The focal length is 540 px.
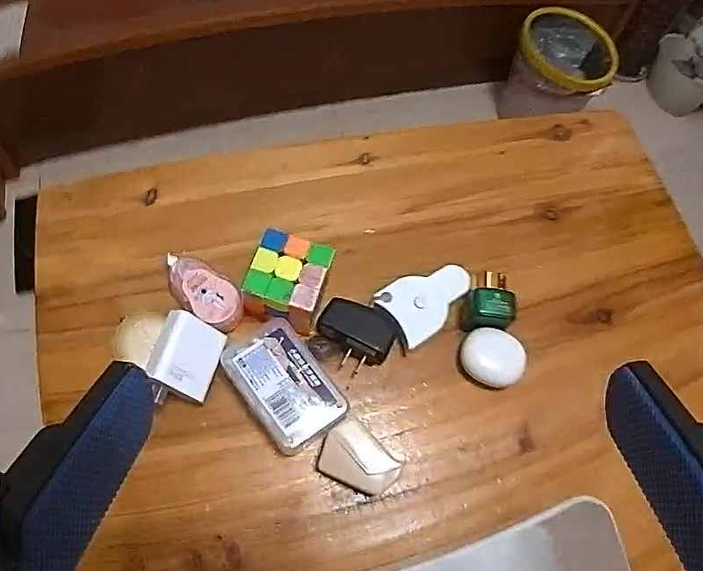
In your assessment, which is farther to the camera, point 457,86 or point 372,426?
point 457,86

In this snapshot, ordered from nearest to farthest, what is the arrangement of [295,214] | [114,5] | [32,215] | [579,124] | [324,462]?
1. [324,462]
2. [295,214]
3. [579,124]
4. [114,5]
5. [32,215]

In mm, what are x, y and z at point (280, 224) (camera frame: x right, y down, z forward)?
(-61, -52, 463)

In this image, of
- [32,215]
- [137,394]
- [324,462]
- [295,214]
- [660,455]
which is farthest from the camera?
[32,215]

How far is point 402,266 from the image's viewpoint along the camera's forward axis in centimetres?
46.2

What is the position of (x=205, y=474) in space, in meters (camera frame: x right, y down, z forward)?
(-0.107, 0.142, 0.375)

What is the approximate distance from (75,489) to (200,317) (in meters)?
0.332

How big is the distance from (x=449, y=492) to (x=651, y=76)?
66.07 inches

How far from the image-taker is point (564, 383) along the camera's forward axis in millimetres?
435

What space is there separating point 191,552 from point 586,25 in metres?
1.393

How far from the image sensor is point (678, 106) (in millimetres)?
1479

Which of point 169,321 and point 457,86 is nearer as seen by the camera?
point 169,321

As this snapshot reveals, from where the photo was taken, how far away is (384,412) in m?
0.411

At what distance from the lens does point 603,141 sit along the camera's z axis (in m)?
0.555

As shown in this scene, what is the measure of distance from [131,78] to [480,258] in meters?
0.914

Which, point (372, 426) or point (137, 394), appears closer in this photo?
point (137, 394)

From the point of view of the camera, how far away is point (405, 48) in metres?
1.219

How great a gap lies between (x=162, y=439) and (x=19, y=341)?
85.9cm

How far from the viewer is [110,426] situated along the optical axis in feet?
0.310

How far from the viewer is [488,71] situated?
1.407 m

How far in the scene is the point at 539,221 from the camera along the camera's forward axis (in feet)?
1.637

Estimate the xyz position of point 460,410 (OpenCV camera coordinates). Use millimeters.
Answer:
(85, 101, 418)

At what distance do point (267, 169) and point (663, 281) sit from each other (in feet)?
1.342
